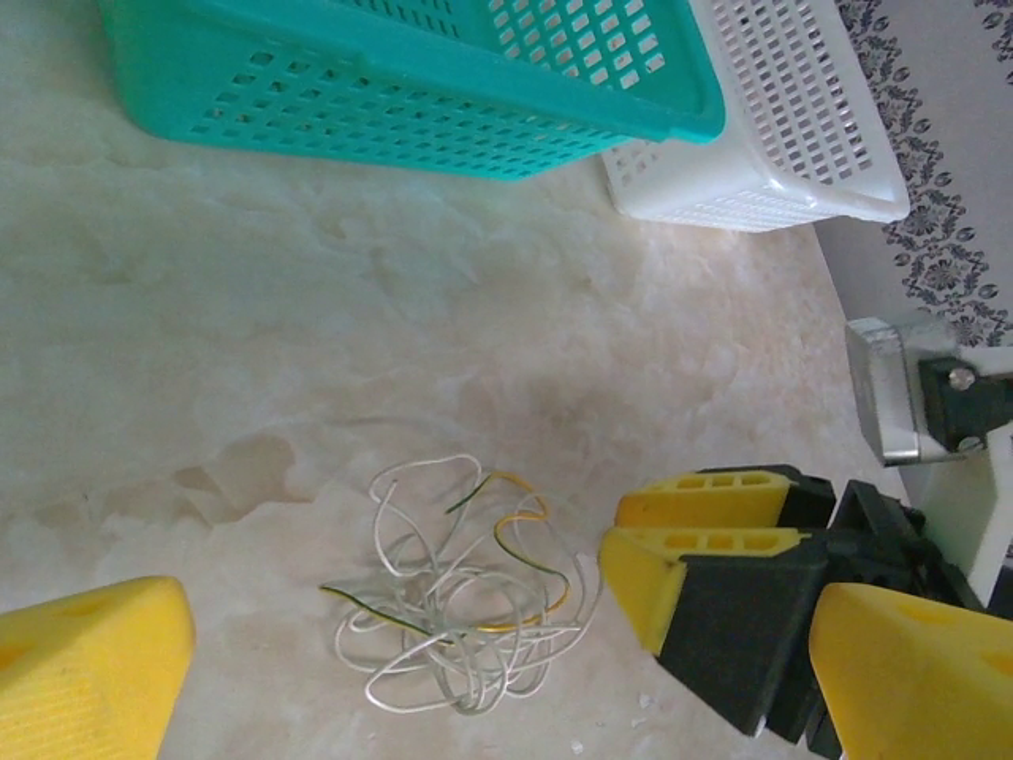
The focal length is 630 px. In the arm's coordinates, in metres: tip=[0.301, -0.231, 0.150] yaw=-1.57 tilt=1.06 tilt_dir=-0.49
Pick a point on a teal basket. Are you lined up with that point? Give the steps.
Teal basket: at (483, 87)
Where the gripper would land if lowered straight down: (214, 636)
Offset right in the picture ≈ 0.013 m
Offset up in the picture ≈ 0.145 m
Picture right, in the arm's axes = (cos(yaw), sin(yaw)) = (cos(-1.57), sin(-1.57)) = (0.001, -1.000)
Picture up, in the arm's axes = (-sin(yaw), cos(yaw)) = (1.000, 0.001)
Move = offset right × picture right + offset up × picture up = 0.013 × (0.001, -1.000) + 0.145 × (1.000, 0.001) = (0.145, -0.013) m
Target = tip + move = (0.301, -0.231) + (0.145, -0.013) = (0.446, -0.244) m
Length of the move = √(0.145² + (-0.013)²) = 0.146 m
Lined up (within 0.02 m)? 0.146 ≥ 0.02, so no
